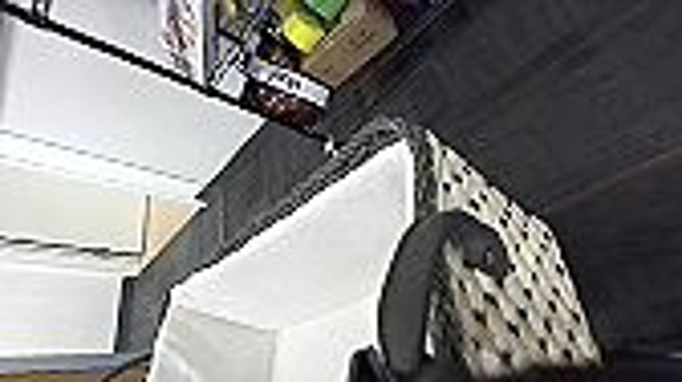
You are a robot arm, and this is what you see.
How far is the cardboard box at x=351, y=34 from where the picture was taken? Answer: 38.9 in
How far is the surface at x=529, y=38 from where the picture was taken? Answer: 36.9 in
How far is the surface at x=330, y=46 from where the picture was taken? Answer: 40.2 in
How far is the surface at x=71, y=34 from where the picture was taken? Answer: 33.7 in
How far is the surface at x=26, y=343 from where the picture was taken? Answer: 97.7 in
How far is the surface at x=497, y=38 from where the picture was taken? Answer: 39.7 in
